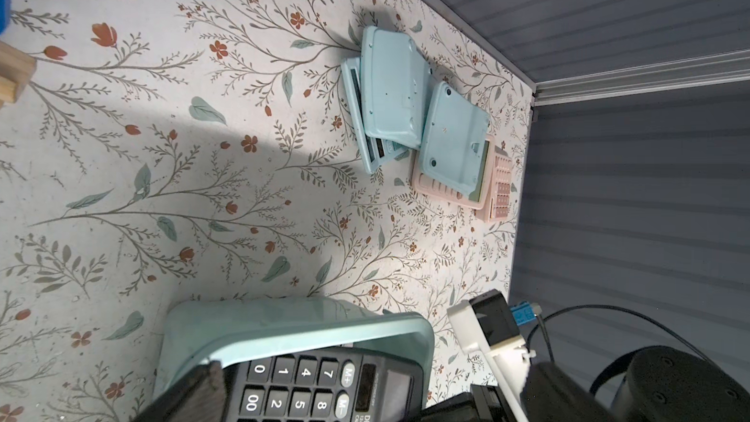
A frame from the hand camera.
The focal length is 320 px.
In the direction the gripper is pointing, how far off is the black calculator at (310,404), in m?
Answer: 0.082 m.
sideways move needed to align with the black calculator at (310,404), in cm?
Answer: Left by 4.2 cm.
